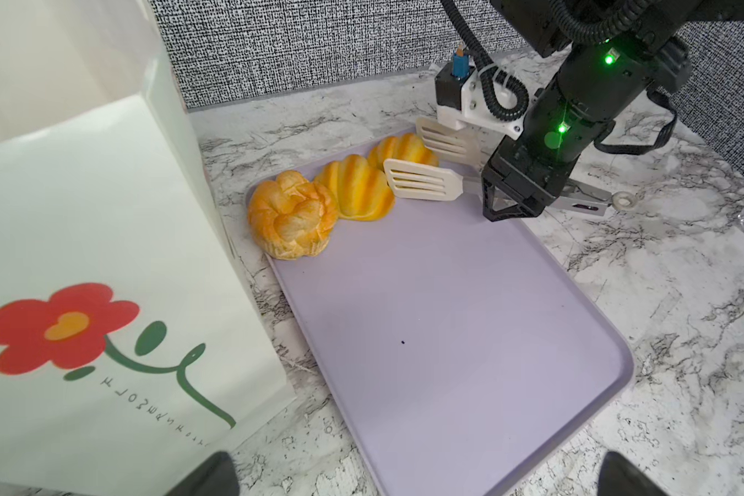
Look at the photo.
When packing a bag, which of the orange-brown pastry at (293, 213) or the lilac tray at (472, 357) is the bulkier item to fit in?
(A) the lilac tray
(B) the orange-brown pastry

A

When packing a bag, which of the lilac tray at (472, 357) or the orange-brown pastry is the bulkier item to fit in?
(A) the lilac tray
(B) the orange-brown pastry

A

